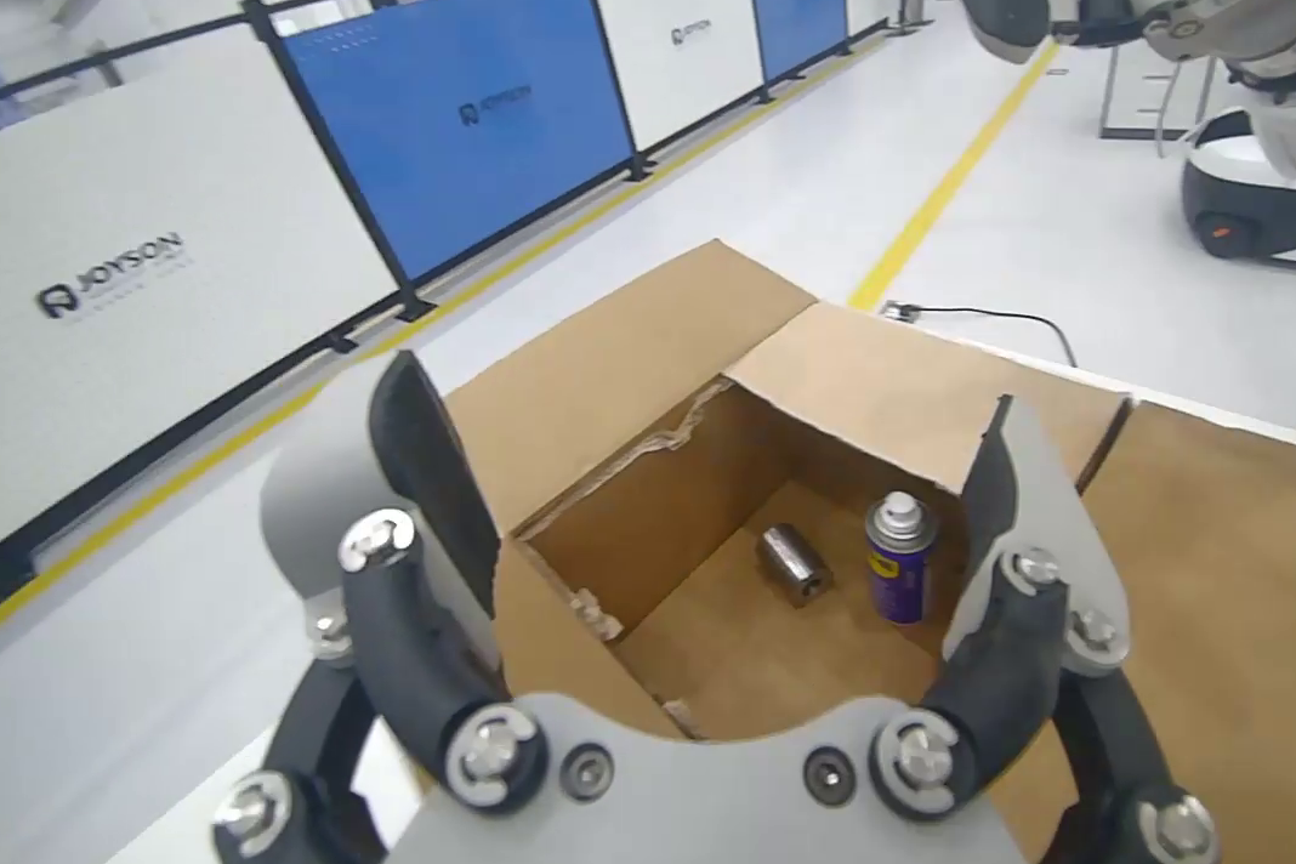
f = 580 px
**Question:** Identify whichever of the metal cylinder and the small spray can lies farther from the camera.
**Answer:** It's the metal cylinder.

**Question:** Can I get the width of the small spray can? Use m. A rough figure will do.
**Answer:** Approximately 0.04 m.

